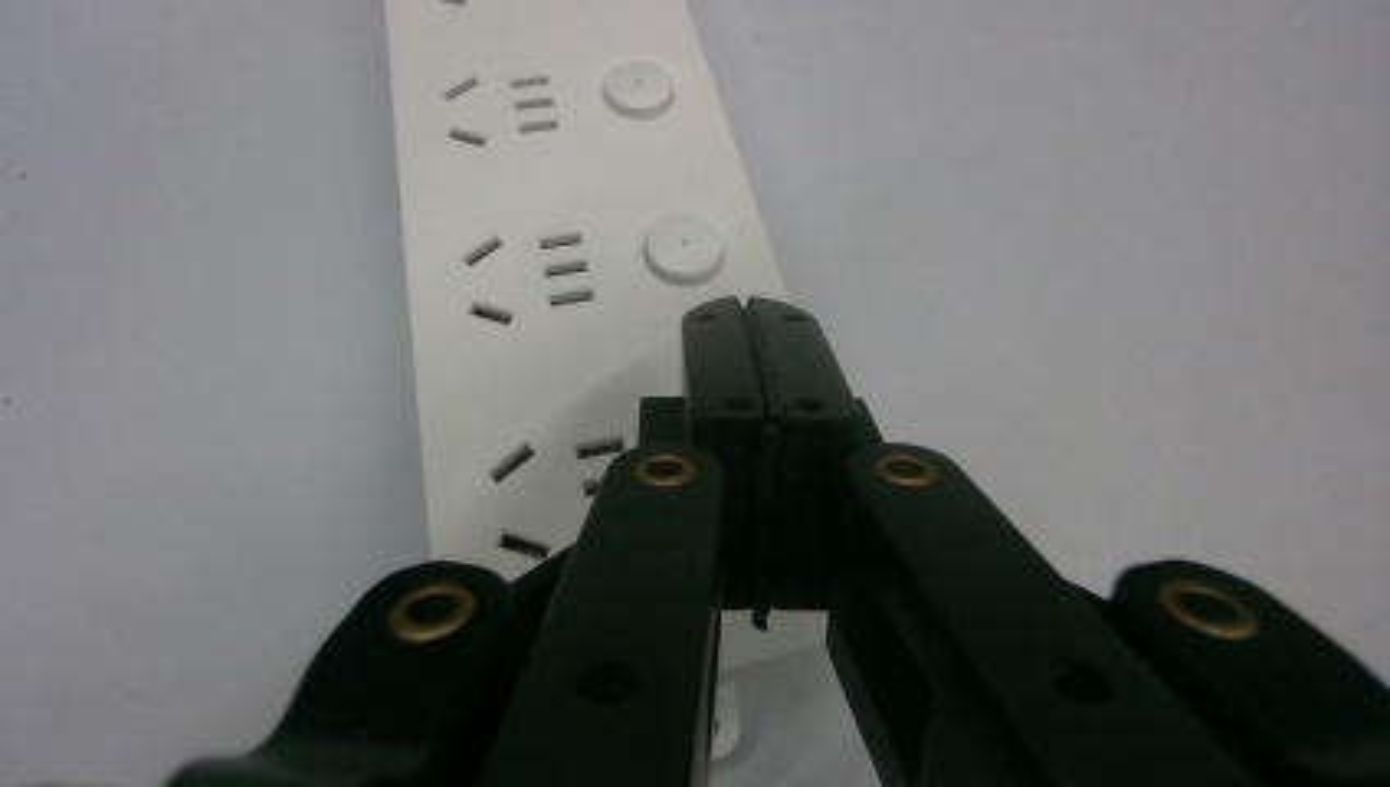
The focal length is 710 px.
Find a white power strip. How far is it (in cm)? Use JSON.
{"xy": [581, 211], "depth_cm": 13.6}
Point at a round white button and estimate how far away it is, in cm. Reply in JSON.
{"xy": [683, 237], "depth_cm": 13.3}
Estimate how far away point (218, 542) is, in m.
0.14
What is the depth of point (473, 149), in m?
0.14
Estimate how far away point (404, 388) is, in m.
0.15
